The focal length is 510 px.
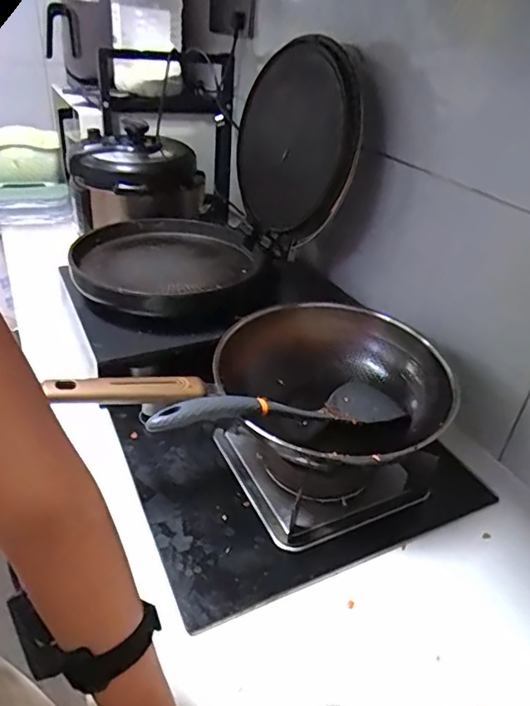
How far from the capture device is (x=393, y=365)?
0.73m

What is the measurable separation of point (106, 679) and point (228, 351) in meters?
0.46

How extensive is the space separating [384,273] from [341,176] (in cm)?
29.1

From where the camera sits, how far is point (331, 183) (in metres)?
0.85

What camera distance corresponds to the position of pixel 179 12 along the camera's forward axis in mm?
1213

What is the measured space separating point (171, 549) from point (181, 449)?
16.2 centimetres

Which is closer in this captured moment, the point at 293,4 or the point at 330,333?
the point at 330,333

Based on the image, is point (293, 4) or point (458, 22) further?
point (293, 4)

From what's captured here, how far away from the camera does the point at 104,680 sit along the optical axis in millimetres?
360

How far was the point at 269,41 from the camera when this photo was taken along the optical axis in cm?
109.9

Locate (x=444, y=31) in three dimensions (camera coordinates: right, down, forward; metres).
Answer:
(0.243, -0.437, 0.698)

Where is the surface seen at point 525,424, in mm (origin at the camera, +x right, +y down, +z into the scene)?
(366, 100, 720)

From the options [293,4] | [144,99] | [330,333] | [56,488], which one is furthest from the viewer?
[144,99]

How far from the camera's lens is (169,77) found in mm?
1178

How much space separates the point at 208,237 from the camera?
1025mm

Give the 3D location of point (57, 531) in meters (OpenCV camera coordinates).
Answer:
(-0.133, 0.115, 0.330)

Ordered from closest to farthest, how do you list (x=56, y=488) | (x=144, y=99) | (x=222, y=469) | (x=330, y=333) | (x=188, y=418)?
(x=56, y=488)
(x=188, y=418)
(x=222, y=469)
(x=330, y=333)
(x=144, y=99)

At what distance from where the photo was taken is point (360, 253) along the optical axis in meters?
1.07

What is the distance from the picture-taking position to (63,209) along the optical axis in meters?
1.36

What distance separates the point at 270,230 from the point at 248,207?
8.3 cm

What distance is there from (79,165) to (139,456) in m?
0.67

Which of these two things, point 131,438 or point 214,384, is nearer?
point 214,384

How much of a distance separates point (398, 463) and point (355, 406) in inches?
3.96
